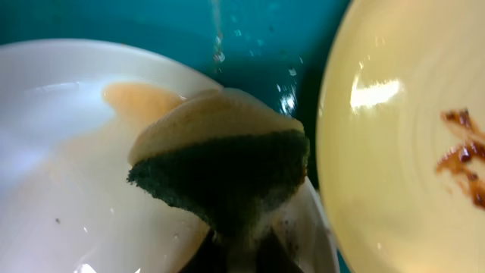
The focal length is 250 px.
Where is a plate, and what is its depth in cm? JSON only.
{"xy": [405, 75], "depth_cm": 10.1}
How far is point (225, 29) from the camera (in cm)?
10.1
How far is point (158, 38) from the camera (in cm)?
10.2
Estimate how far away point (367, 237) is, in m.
0.107
